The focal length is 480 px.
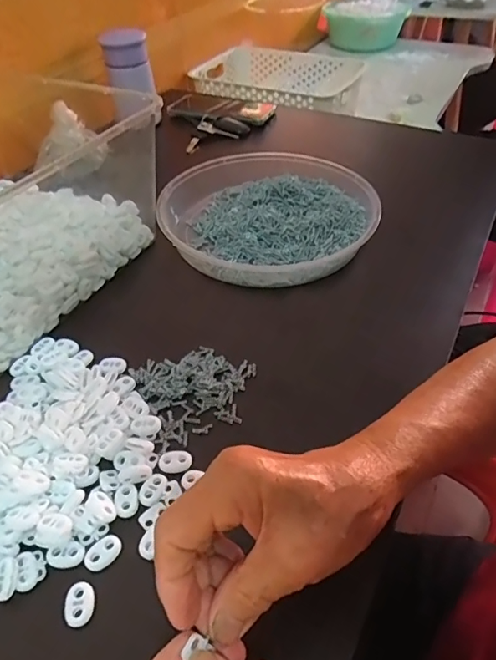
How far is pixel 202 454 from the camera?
1.115ft

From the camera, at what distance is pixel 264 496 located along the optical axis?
206mm

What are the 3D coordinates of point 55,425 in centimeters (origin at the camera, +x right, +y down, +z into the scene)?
(-13.4, 6.7, 33.8)

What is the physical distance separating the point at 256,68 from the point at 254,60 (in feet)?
0.053

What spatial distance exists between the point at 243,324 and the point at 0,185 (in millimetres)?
391

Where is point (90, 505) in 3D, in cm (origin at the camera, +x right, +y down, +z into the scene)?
(-9.9, 11.1, 30.4)

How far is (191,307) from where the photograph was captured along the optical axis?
1.540 feet

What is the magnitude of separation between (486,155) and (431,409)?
519 millimetres

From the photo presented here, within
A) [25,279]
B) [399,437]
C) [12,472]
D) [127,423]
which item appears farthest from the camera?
[25,279]

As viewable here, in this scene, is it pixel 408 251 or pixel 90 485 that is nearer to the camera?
pixel 90 485

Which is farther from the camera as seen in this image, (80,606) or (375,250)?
(375,250)

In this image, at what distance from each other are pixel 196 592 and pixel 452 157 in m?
0.650

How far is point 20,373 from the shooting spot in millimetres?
398

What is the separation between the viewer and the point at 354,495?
0.216m

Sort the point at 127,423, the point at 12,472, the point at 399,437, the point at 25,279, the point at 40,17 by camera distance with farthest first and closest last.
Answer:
the point at 40,17 → the point at 25,279 → the point at 127,423 → the point at 12,472 → the point at 399,437

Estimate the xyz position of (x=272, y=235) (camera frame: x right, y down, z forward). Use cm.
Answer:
(2.6, -10.2, 52.0)

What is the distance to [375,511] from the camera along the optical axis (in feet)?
0.721

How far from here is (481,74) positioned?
1.263 m

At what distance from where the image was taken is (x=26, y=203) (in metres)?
0.517

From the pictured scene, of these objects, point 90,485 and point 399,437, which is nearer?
point 399,437

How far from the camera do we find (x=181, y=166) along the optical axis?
2.247 ft

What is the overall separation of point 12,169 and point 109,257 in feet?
1.013

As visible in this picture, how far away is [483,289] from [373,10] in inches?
35.81
